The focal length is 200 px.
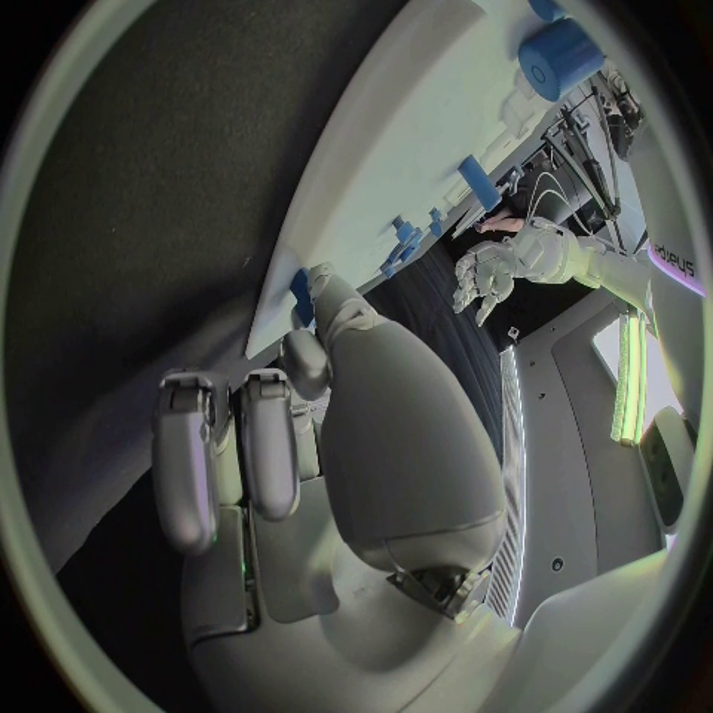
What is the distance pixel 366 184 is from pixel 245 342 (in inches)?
5.47

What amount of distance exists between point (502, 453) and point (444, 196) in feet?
6.596

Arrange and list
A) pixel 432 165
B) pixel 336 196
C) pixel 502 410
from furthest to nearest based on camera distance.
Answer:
pixel 502 410, pixel 432 165, pixel 336 196

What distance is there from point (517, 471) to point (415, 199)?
194.2 centimetres

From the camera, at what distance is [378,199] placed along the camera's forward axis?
3.56 inches

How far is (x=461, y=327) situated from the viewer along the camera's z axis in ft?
5.493

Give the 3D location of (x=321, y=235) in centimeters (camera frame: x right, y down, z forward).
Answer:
(-1.3, -4.4, 8.5)

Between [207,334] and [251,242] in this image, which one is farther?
[207,334]

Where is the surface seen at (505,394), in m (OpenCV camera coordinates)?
(1.915, 0.378, 2.014)

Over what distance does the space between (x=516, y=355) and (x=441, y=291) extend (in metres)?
1.905

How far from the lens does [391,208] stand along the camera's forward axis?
0.111 m

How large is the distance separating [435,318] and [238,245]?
1424 millimetres

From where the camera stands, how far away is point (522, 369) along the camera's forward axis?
6.928 ft

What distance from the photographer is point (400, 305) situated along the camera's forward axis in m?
1.066

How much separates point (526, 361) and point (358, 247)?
3149mm

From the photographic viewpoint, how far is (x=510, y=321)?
2.626m

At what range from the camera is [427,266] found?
1.639 m

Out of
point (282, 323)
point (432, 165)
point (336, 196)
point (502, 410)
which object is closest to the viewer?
point (336, 196)

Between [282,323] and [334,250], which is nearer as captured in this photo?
[334,250]

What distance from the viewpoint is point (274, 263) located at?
10.1 centimetres

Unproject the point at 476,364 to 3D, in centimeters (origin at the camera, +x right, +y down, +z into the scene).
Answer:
(115.0, 6.2, 162.3)

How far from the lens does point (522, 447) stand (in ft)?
4.407

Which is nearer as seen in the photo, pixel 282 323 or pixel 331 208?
pixel 331 208
